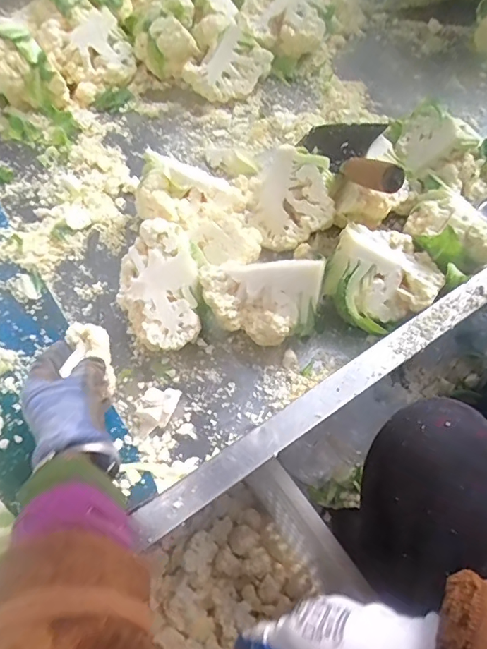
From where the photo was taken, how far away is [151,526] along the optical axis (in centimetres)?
40.2

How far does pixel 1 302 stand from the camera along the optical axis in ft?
1.992

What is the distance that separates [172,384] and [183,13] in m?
0.732

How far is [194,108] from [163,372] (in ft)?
1.684

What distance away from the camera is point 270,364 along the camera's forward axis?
1.771ft

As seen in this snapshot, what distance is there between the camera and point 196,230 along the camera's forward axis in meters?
0.608

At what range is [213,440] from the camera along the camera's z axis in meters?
0.495

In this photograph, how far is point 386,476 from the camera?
1.405 feet

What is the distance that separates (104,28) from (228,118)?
0.960 feet

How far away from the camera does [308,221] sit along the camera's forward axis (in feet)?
1.940

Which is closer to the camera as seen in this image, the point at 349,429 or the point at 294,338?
the point at 294,338

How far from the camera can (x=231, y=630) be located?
0.640 meters

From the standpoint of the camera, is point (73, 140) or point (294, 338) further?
point (73, 140)

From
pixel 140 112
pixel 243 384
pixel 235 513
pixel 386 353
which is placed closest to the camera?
pixel 386 353

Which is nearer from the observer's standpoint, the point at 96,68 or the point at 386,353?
the point at 386,353

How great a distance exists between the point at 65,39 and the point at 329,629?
0.951m

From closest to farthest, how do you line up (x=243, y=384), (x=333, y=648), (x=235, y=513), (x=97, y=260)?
(x=333, y=648)
(x=243, y=384)
(x=97, y=260)
(x=235, y=513)

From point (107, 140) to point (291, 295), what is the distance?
48.3cm

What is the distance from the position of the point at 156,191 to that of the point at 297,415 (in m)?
0.334

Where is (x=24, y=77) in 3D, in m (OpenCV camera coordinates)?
(-0.358, -0.404, 0.766)

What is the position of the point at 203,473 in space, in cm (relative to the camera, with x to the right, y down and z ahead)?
(-3.6, 13.5, 42.3)

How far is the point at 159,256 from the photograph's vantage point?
53.5 centimetres

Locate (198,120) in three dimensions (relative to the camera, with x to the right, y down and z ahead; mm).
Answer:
(-76, -347, 796)
